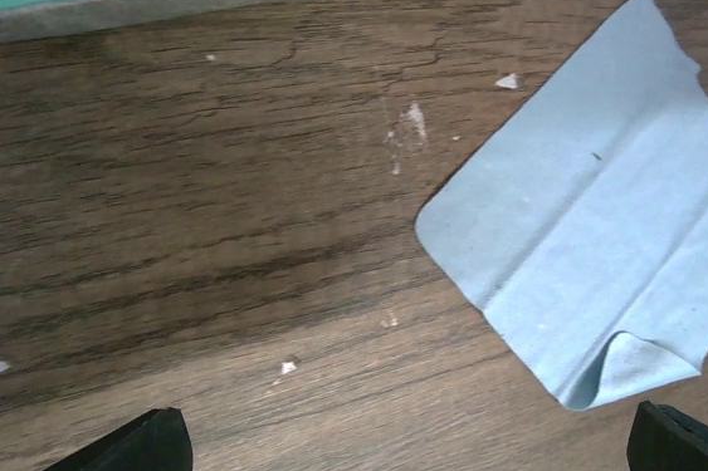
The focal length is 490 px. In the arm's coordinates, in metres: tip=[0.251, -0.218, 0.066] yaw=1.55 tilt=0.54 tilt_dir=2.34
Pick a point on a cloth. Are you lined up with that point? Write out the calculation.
Cloth: at (604, 240)
Where the gripper would land: (334, 361)
Error right in the image: about 0.105 m
Error up in the image: about 0.035 m
Image right, in the arm's axes = (cos(yaw), sin(yaw)) = (cos(1.55), sin(1.55)) = (0.021, 1.000)
Image up, in the arm's axes = (-sin(yaw), cos(yaw)) = (-1.000, 0.021)
Move = error right * image right + error up * image up = 0.105 * (0.021, 1.000) + 0.035 * (-1.000, 0.021) = (-0.033, 0.106) m
Goal = tip + move = (0.251, -0.218) + (-0.033, 0.106) = (0.218, -0.112) m
Length of the move = sqrt((-0.033)^2 + 0.106^2) = 0.111 m
Lined up (within 0.02 m)? 0.111 >= 0.02, so no
